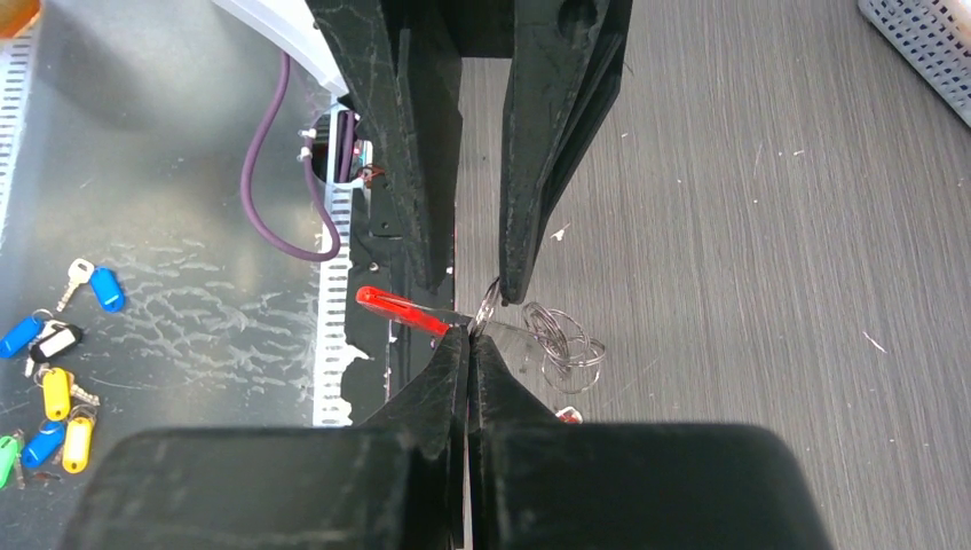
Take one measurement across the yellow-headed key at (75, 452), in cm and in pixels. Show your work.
True size ~ 5.0 cm
Opposite edges: (72, 473), (81, 417)
Size in pixels = sqrt((81 - 72)**2 + (473 - 417)**2) = 57 px
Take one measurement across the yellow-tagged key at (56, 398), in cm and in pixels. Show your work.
True size ~ 4.7 cm
Opposite edges: (56, 368), (56, 419)
Size in pixels = 419 - 368 = 51 px
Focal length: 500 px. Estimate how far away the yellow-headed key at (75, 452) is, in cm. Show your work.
Distance from the camera = focal length * true size / size in pixels = 500 * 5.0 / 57 = 43.9 cm
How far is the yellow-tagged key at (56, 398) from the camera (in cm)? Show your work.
Distance from the camera = focal length * true size / size in pixels = 500 * 4.7 / 51 = 46.1 cm
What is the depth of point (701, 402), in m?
0.433
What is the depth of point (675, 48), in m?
0.504
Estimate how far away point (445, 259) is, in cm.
15.6
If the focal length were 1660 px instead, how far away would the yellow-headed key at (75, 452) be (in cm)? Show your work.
Distance from the camera = focal length * true size / size in pixels = 1660 * 5.0 / 57 = 145.6 cm
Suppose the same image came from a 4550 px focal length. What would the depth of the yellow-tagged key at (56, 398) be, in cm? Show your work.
Distance from the camera = focal length * true size / size in pixels = 4550 * 4.7 / 51 = 419.3 cm
